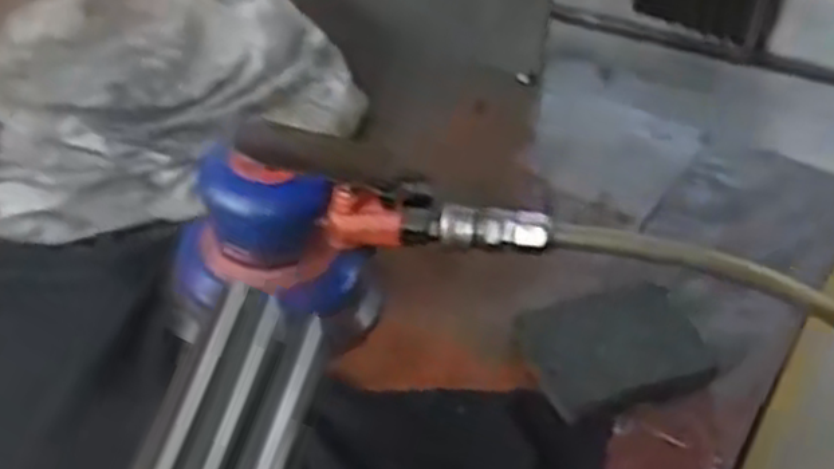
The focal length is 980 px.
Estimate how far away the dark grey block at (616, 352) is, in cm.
50.2
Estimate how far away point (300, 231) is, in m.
0.460
